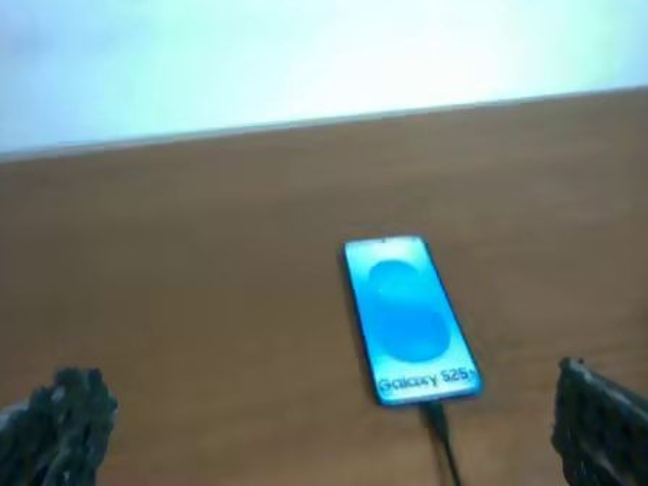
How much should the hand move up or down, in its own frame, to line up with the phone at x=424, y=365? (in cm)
down: 16.7 centimetres

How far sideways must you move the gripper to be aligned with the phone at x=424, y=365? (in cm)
right: 6.4 centimetres

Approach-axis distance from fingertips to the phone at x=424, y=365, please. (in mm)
190 millimetres

